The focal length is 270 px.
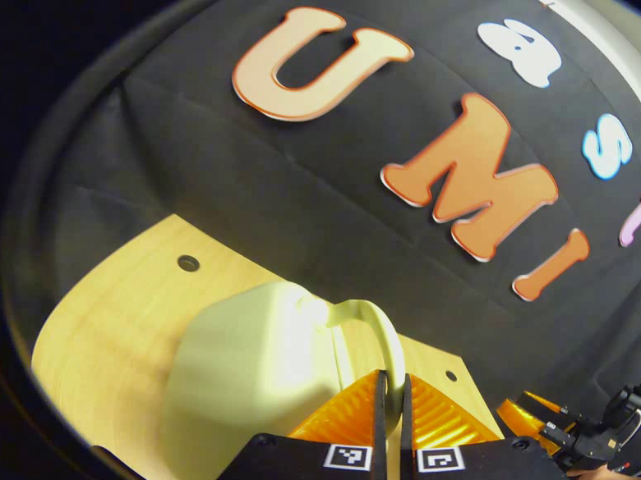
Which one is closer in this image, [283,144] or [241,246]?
[283,144]

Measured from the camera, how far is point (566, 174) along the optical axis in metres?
0.472

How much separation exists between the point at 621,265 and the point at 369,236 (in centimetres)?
87.7

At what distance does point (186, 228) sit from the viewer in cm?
75.6

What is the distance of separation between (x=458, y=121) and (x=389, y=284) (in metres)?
0.525

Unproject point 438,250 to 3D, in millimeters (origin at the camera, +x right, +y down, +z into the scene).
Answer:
(309, 30, 642)

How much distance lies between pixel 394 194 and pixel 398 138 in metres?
0.151

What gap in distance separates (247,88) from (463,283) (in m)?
0.827

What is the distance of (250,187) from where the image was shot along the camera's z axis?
0.630m

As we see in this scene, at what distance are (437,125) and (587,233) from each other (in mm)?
602

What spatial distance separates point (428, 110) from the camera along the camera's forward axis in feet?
1.602

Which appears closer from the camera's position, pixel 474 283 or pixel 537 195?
pixel 537 195

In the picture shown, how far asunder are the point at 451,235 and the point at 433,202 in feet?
0.390

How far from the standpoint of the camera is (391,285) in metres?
0.711

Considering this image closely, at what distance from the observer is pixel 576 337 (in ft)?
1.629

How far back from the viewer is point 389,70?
1.508 ft

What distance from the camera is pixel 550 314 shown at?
21.96 inches

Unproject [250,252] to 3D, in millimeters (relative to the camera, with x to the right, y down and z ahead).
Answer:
(-208, 37, 752)

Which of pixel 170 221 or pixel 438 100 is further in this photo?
pixel 170 221

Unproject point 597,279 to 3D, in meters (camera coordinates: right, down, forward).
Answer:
(0.850, 0.124, 0.470)

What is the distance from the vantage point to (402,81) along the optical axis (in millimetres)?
468
